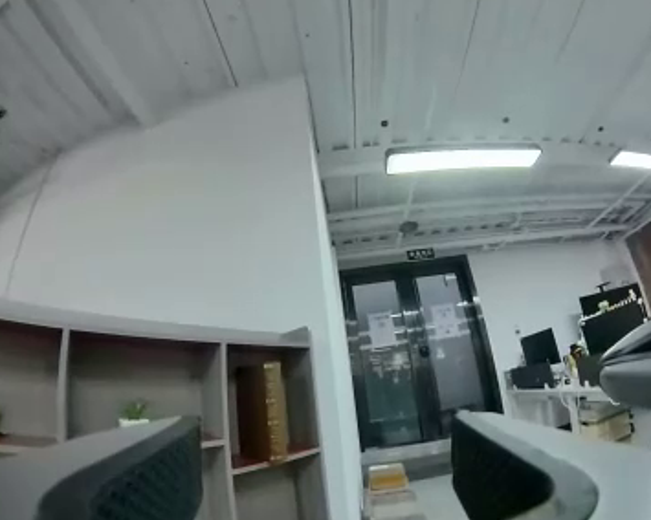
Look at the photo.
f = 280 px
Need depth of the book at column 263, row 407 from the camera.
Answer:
55 cm.
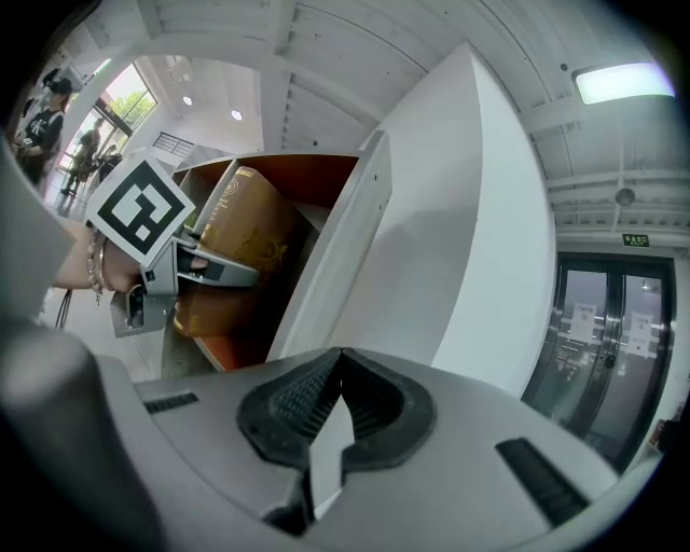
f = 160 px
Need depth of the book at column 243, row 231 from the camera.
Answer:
18 cm.
